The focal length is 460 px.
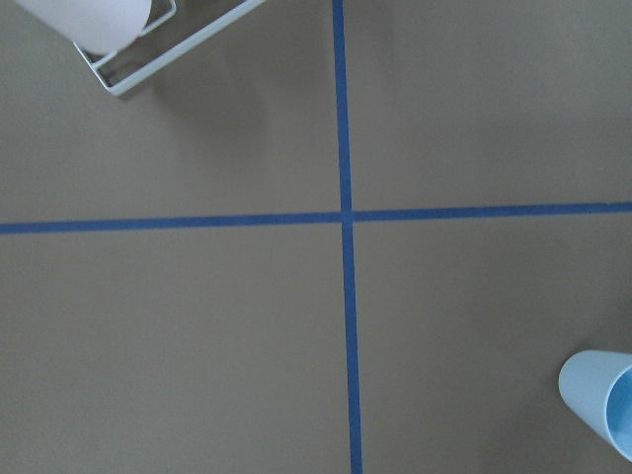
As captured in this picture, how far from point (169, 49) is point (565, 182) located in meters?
0.377

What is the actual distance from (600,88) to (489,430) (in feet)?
1.062

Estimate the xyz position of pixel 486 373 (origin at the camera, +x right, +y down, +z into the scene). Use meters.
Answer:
(0.150, 0.119, 0.407)

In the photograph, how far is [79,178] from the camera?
0.414 meters

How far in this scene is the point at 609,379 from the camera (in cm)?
33.8

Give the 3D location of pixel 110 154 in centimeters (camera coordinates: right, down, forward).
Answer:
(-18.6, -7.7, 41.4)

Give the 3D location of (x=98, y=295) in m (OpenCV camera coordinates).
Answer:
(-0.195, 0.050, 0.410)

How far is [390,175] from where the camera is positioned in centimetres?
41.3

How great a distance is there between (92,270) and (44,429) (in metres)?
0.147

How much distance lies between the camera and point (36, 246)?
0.411 m

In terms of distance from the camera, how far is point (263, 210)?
412mm

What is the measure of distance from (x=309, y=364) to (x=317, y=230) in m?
0.119

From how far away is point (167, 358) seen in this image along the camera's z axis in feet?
1.337

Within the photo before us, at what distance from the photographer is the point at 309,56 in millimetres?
417

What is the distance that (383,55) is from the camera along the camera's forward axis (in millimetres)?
417

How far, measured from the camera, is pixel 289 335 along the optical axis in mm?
408

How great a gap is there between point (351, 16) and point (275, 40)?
73mm

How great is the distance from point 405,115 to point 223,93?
6.52 inches
